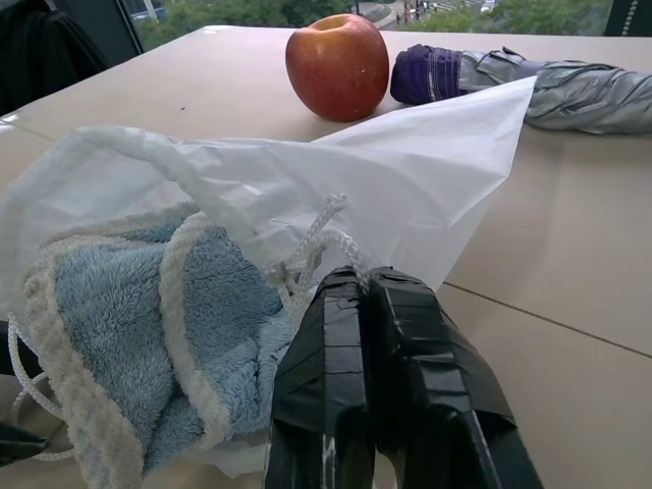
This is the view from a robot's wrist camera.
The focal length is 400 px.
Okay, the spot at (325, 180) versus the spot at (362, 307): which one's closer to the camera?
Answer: spot at (362, 307)
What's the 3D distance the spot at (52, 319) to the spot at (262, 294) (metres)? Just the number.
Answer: 0.064
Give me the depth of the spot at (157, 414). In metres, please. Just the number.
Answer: 0.117
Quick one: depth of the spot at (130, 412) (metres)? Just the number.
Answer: 0.111
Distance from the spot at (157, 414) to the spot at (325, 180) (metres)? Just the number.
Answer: 0.087
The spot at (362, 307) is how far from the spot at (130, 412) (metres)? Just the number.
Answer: 0.078
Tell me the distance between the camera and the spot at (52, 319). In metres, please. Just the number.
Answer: 0.110
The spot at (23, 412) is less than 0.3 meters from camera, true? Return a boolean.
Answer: true
